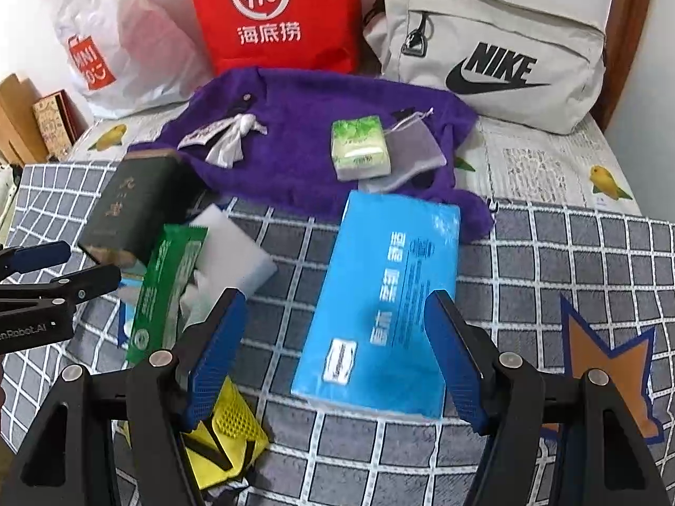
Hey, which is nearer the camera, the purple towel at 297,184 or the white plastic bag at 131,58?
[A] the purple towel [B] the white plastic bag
A
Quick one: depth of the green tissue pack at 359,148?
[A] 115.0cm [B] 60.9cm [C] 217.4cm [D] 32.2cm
D
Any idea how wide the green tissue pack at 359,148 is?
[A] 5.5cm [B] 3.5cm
A
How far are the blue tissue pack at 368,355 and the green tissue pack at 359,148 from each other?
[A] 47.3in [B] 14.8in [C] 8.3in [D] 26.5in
C
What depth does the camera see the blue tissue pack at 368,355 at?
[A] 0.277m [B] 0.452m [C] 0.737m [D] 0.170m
D
